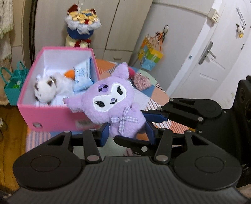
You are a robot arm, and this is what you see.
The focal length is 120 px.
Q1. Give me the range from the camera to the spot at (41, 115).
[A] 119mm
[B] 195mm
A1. [B]

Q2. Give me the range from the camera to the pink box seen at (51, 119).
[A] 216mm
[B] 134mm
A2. [A]

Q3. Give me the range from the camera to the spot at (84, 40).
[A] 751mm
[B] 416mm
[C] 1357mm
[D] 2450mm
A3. [A]

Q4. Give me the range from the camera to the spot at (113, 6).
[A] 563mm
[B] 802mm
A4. [B]

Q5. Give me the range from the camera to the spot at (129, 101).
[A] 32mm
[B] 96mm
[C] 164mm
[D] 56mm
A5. [C]

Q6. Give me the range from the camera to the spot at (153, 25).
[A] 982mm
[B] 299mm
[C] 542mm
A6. [A]

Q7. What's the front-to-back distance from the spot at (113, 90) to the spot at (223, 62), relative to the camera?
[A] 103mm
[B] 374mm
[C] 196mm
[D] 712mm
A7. [D]

